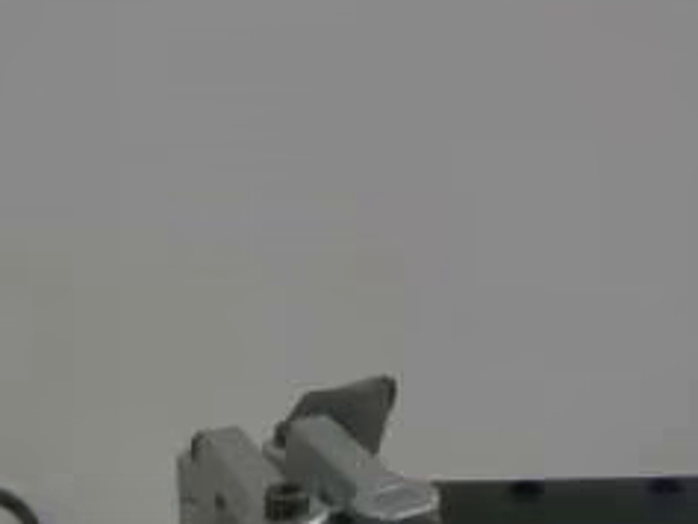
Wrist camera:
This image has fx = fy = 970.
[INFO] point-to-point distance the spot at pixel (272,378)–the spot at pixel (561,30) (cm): 24.5
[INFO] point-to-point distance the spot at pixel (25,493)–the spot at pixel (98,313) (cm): 10.1
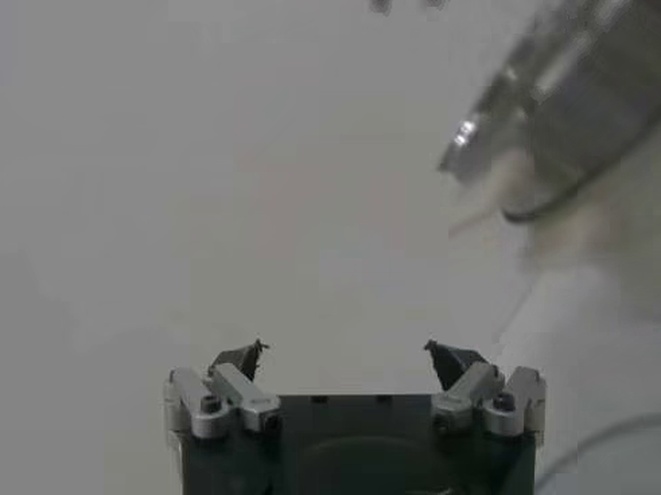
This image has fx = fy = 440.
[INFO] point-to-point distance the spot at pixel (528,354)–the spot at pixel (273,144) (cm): 41.4
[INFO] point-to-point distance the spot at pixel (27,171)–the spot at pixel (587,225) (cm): 64.6
